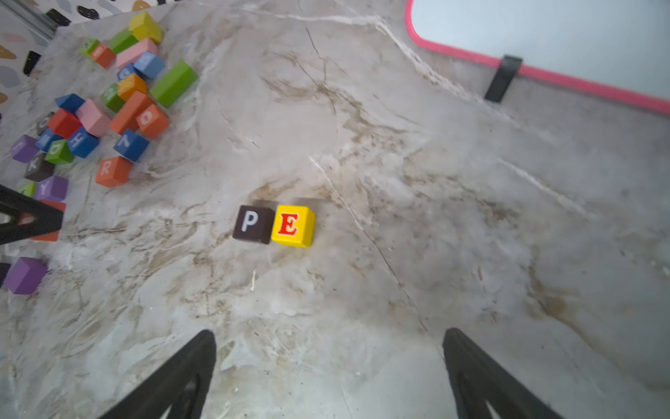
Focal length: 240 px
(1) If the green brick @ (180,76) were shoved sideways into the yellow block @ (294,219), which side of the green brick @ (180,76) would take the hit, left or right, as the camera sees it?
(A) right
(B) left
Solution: A
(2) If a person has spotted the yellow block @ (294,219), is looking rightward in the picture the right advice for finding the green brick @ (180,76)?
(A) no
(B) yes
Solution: A
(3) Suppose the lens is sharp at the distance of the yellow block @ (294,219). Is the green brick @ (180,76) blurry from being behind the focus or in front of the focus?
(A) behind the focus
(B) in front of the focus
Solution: A
